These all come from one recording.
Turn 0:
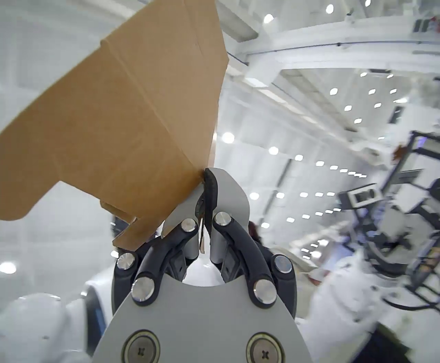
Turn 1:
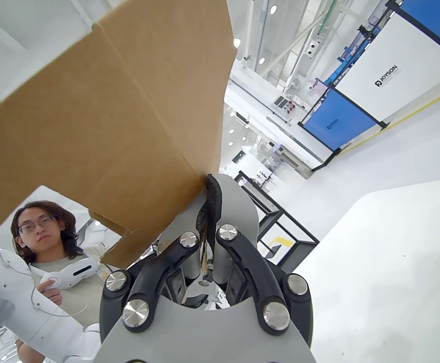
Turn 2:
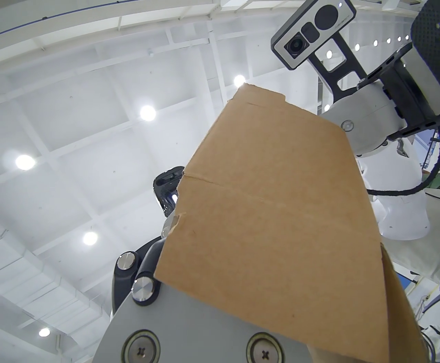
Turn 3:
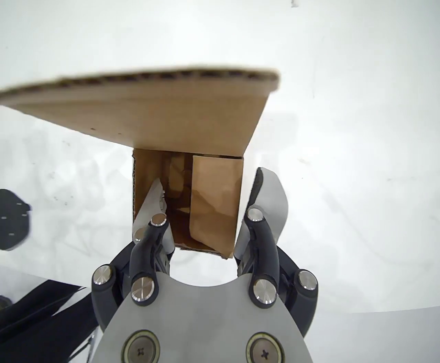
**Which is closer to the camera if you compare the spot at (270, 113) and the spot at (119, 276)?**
The spot at (119, 276) is closer.

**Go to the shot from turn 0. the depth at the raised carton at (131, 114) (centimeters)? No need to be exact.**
I'd say 7 cm.

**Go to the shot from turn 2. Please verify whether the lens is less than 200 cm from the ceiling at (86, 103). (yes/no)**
no

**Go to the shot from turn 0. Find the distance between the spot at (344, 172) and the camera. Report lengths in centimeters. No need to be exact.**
Around 555 cm.

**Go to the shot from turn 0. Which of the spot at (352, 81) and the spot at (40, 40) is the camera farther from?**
The spot at (352, 81) is further.

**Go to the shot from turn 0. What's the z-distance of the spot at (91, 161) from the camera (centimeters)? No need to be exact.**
The depth is 7 cm.

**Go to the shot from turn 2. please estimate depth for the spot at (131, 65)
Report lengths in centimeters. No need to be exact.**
322 cm from the camera.

